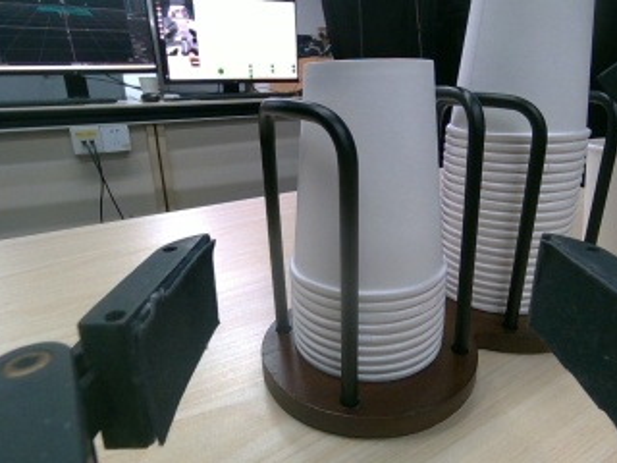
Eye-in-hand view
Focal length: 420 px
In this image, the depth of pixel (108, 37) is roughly 166.6 centimeters.
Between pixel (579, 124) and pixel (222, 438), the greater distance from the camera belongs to pixel (579, 124).
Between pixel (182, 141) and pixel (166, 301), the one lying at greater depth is pixel (182, 141).
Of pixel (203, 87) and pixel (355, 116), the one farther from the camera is pixel (203, 87).
